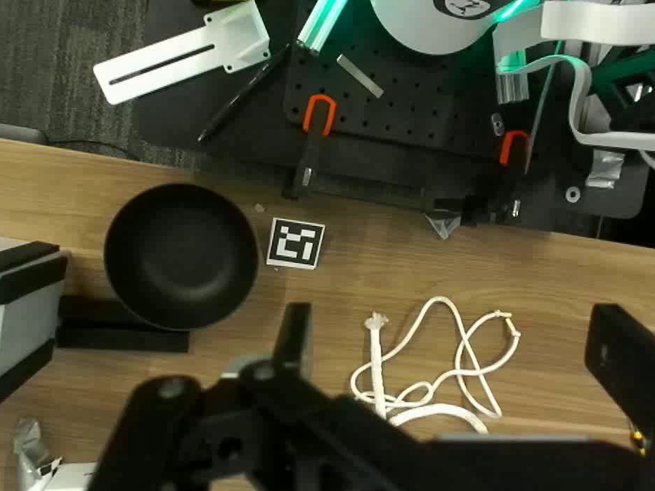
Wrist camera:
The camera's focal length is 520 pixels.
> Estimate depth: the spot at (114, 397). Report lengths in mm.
683
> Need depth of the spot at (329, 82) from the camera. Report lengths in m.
0.55
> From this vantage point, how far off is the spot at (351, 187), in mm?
636
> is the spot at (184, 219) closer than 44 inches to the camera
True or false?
True
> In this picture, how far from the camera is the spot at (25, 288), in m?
0.53
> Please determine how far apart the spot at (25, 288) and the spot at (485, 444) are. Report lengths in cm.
55
